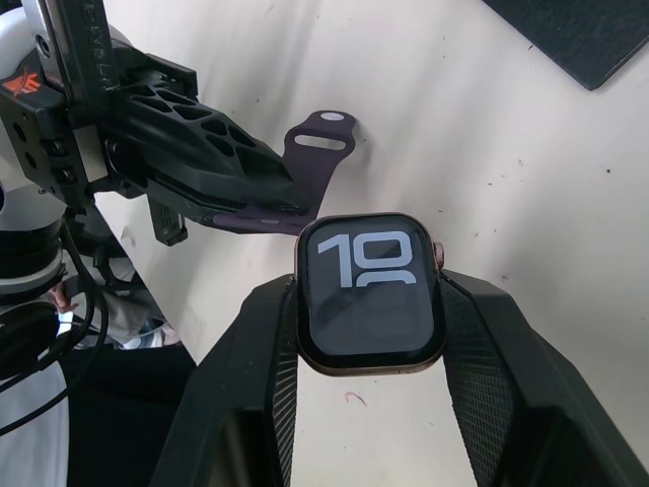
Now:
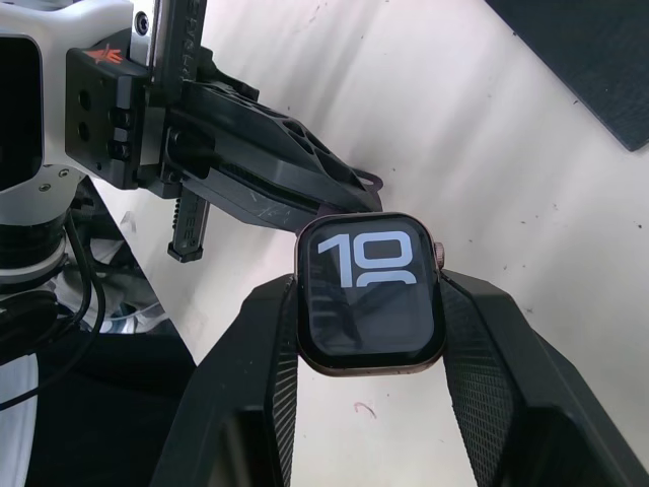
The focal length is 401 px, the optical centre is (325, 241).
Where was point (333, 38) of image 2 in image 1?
[290, 21]
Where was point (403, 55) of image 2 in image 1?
[357, 27]
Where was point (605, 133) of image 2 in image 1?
[563, 76]
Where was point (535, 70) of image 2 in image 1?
[487, 20]
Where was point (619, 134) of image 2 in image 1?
[576, 75]
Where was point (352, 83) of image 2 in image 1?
[312, 64]
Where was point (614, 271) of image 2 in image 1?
[584, 222]
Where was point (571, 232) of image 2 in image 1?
[538, 187]
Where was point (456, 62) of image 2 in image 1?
[408, 25]
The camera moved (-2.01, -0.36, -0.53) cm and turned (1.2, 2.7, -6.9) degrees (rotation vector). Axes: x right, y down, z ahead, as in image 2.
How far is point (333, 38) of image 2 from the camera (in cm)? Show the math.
Same point in image 1: (290, 21)
Lens distortion: small
Without the rotation = (290, 21) rotated by (-1.2, -2.7, 6.9) degrees = (297, 27)
Parallax in x = 297 - 333 = -36 px
Pixels from centre = 297 - 325 = -28 px
Depth = (focal length * move right - pixels from centre * move ahead) / parallax = (401 * (-2.01) - (-28) * (-0.53)) / (-36) = (-806.01 - 14.84) / (-36) = -820.85 / (-36) = 22.8 cm
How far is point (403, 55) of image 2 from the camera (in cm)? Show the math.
Same point in image 1: (357, 27)
Lens distortion: small
Without the rotation = (357, 27) rotated by (-1.2, -2.7, 6.9) degrees = (362, 43)
Parallax in x = 362 - 403 = -41 px
Pixels from centre = 362 - 325 = 37 px
Depth = (focal length * move right - pixels from centre * move ahead) / parallax = (401 * (-2.01) - 37 * (-0.53)) / (-41) = (-806.01 - (-19.61)) / (-41) = -786.4 / (-41) = 19.2 cm
